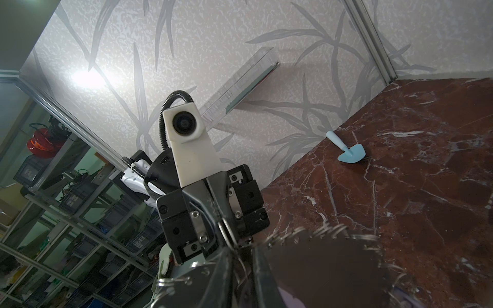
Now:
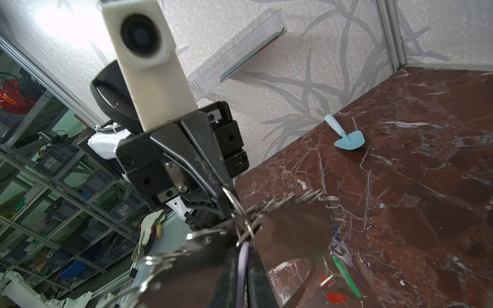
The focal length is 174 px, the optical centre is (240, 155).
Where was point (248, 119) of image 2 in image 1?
[254, 142]
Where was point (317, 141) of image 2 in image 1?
[322, 157]
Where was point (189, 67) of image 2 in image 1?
[198, 103]
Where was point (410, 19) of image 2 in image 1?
[391, 40]
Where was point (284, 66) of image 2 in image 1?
[282, 92]
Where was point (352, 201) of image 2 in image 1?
[361, 212]
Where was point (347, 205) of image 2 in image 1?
[356, 217]
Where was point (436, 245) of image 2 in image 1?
[444, 248]
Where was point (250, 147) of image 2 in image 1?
[259, 169]
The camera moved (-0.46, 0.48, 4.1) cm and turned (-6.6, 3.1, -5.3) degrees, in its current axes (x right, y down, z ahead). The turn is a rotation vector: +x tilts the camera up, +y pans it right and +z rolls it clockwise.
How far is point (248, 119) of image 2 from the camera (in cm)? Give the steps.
Same point in image 1: (254, 142)
Lens distortion: small
Corrected for the turn = (254, 142) rotated by (6.6, -3.1, 5.3) degrees = (247, 123)
Parallax in y = 123 − 119 = 4 px, too small to triangulate
Depth by eye ≈ 71.0 cm
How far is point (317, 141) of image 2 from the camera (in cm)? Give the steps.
Same point in image 1: (322, 157)
Lens distortion: small
Corrected for the turn = (322, 157) rotated by (6.6, -3.1, 5.3) degrees = (311, 144)
Parallax in x = 311 − 317 = -6 px, too small to triangulate
Depth by eye ≈ 58.6 cm
